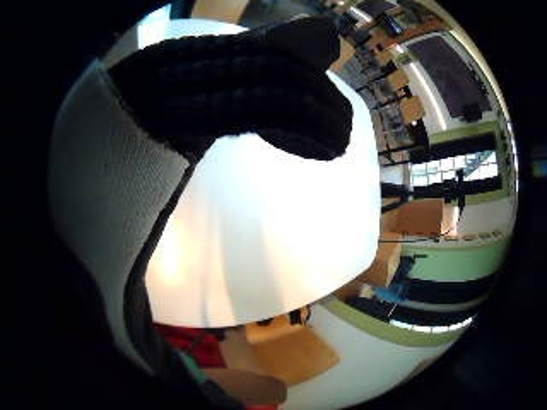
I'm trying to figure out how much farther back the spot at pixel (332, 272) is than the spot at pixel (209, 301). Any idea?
13.8 cm

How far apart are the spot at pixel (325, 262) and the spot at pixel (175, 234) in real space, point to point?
31.2 cm

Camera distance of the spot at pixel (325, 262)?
28.2 cm

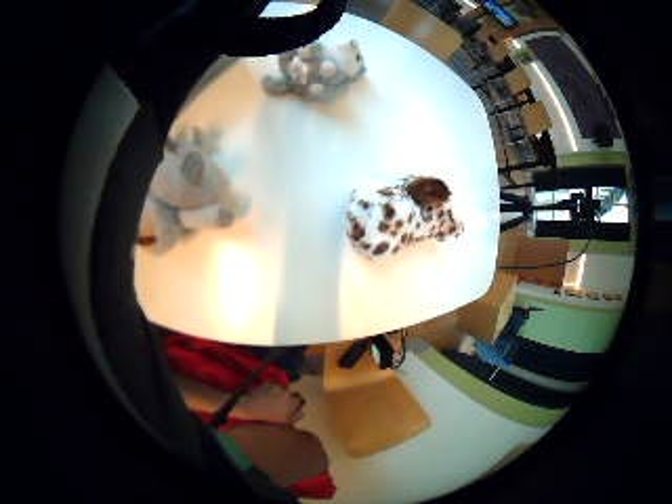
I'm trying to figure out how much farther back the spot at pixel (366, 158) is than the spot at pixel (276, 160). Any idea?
3.2 cm

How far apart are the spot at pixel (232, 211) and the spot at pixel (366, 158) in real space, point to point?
18.9 cm

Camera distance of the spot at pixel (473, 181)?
27.7 cm

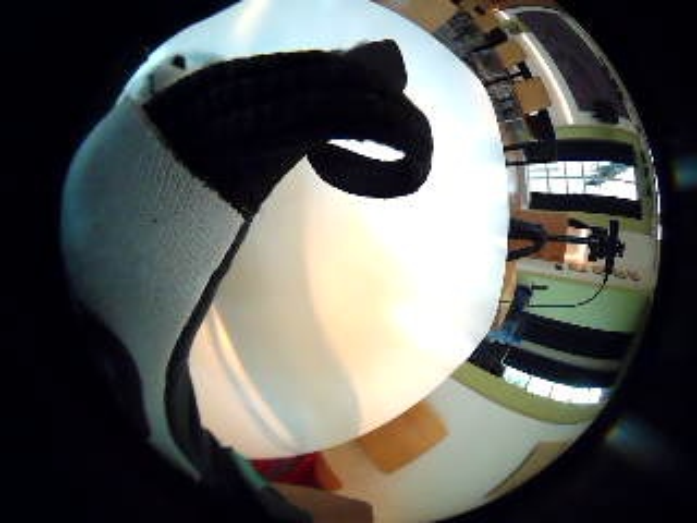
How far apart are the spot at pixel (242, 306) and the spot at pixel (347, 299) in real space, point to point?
6.8 cm

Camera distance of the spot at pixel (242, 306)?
8.0 cm

